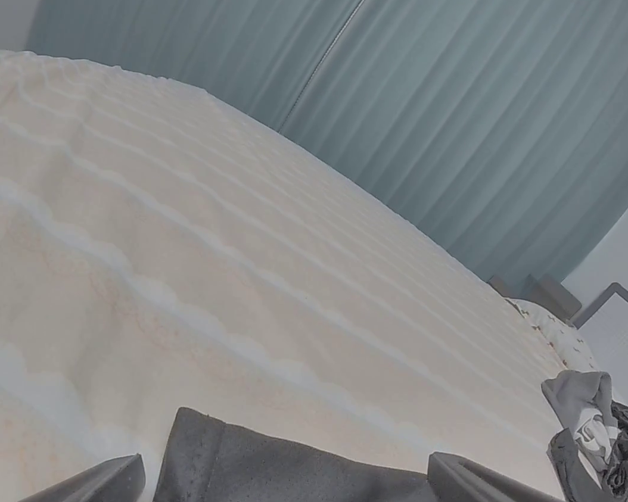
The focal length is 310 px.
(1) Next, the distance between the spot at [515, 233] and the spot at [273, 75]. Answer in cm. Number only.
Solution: 140.3
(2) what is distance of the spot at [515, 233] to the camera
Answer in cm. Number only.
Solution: 149.7
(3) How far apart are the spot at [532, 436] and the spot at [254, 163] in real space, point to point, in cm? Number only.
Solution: 53.9
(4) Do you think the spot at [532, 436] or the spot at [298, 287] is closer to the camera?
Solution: spot at [298, 287]
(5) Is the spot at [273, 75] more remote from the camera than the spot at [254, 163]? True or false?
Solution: true
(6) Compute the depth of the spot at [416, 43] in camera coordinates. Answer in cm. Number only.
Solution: 123.4
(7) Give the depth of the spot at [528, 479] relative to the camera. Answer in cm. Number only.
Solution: 20.6
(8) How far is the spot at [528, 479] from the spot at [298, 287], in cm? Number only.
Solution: 28.1
